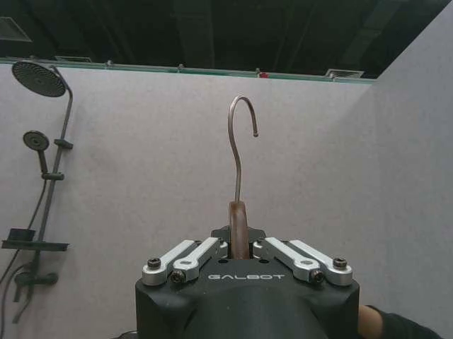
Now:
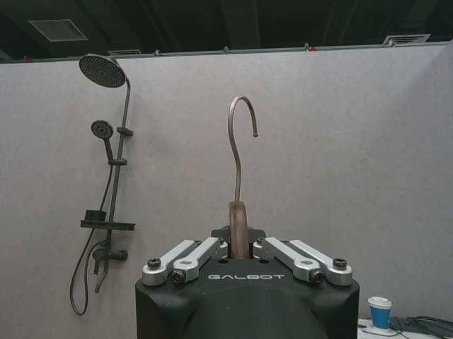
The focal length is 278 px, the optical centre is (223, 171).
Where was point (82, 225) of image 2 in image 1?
[4, 246]
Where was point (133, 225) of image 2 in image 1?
[66, 245]
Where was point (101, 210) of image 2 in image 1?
[29, 228]
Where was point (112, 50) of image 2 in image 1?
[59, 55]
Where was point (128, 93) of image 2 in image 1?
[70, 104]
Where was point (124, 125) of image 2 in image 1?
[63, 137]
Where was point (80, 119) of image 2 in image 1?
[12, 127]
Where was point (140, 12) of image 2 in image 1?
[93, 20]
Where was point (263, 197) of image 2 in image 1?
[207, 217]
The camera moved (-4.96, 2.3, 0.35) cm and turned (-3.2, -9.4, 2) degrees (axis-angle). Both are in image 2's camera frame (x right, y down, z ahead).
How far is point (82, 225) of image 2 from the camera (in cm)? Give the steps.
Same point in image 1: (4, 246)
Lens distortion: small
Corrected for the turn = (4, 246) rotated by (3.2, 9.4, -2) degrees = (74, 229)
Disparity in x = 74 - 82 = -8 px, too small to triangulate
Depth by eye ≈ 147.8 cm
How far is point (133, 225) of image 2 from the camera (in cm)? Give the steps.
Same point in image 1: (66, 245)
Lens distortion: small
Corrected for the turn = (66, 245) rotated by (3.2, 9.4, -2) degrees = (125, 228)
Disparity in x = 125 - 133 = -8 px, too small to triangulate
Depth by eye ≈ 152.5 cm
